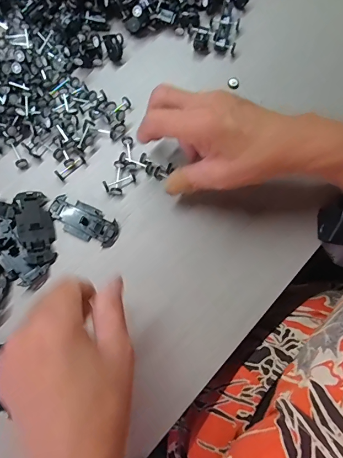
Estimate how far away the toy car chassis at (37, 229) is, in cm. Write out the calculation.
Edge pixels: (26, 192), (43, 265)
Real size ≈ 6.7 cm
Apparent size = √((43 − 26)² + (265 − 192)²) = 75 px
Focal length ≈ 360 px
Distance = focal length × real size ÷ apparent size = 360 × 6.7 ÷ 75 = 32.2 cm
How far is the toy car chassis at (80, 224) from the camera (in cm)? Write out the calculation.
Edge pixels: (50, 204), (117, 238)
Real size ≈ 6.9 cm
Apparent size = √((117 − 50)² + (238 − 204)²) = 75 px
Distance = focal length × real size ÷ apparent size = 360 × 6.9 ÷ 75 = 33.1 cm
